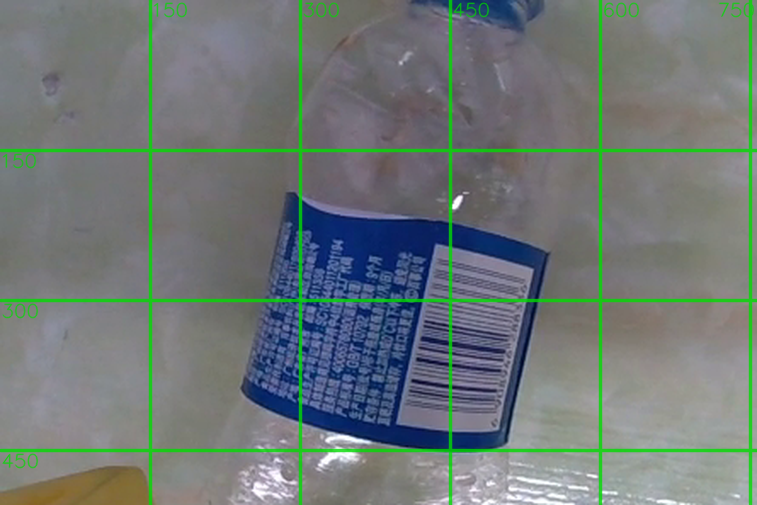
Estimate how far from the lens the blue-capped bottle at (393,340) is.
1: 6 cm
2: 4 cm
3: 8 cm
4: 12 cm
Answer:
4
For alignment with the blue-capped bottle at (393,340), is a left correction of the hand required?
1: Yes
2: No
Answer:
1
